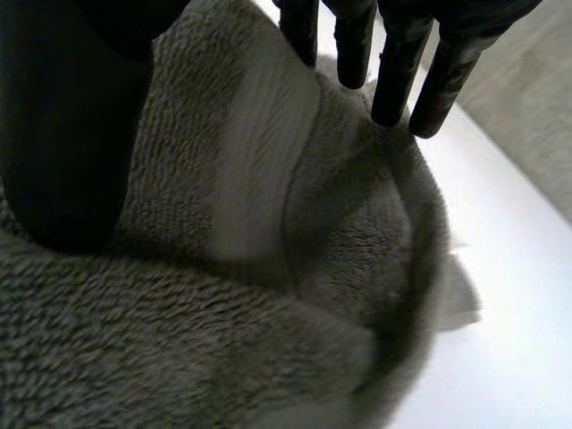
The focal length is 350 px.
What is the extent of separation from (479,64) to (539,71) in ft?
0.276

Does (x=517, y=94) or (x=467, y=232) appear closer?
(x=467, y=232)

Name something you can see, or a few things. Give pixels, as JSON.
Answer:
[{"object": "towel", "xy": [267, 268]}]

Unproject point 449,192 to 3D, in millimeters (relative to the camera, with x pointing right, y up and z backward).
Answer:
(196, 22, -413)

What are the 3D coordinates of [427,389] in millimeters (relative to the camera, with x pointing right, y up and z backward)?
(120, -148, -290)

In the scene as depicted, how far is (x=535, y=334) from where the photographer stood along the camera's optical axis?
1.170ft

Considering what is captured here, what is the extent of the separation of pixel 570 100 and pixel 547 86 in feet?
0.119

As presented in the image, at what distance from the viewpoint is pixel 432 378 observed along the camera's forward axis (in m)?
0.296

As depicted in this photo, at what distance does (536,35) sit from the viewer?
19.78 inches

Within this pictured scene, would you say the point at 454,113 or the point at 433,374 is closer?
the point at 433,374

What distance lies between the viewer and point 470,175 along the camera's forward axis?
45.5 centimetres

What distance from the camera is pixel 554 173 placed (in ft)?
1.691

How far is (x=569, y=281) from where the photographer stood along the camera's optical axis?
1.355 feet

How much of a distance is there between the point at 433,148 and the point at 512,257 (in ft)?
0.522

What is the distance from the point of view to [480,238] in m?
0.395

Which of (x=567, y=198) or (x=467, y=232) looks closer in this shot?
(x=467, y=232)

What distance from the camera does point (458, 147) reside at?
48.6 cm

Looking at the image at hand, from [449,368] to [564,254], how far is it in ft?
0.866
